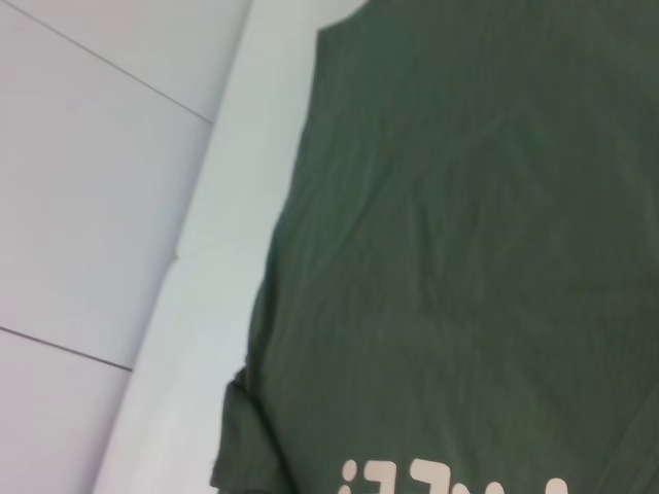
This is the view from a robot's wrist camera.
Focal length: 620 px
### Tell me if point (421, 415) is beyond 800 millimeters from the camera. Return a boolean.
False

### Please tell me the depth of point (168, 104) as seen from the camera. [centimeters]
Approximately 90.2 centimeters

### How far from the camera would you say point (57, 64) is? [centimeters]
Approximately 81.6 centimeters

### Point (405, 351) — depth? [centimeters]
Approximately 41.4 centimeters

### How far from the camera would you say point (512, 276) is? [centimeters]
Approximately 36.7 centimeters

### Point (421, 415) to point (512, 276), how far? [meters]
Approximately 0.100 meters

